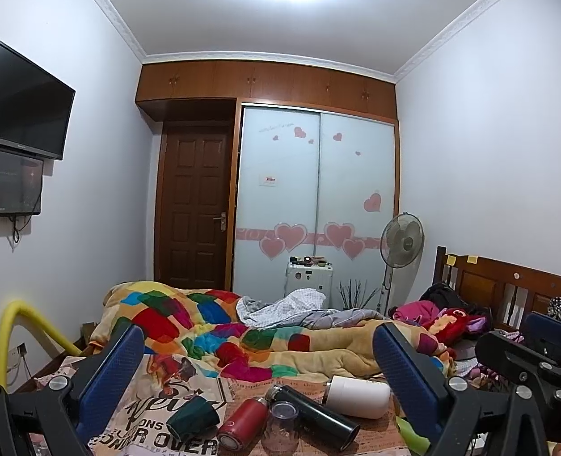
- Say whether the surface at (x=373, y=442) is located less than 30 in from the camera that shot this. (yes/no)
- yes
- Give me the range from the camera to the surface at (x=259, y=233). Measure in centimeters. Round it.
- It's about 241 cm away.
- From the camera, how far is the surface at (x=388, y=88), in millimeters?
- About 2440 mm.
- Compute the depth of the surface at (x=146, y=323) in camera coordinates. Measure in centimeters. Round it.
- Approximately 84 cm.
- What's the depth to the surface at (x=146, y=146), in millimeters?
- Estimated at 2700 mm.
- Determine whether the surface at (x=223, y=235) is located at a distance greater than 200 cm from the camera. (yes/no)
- yes
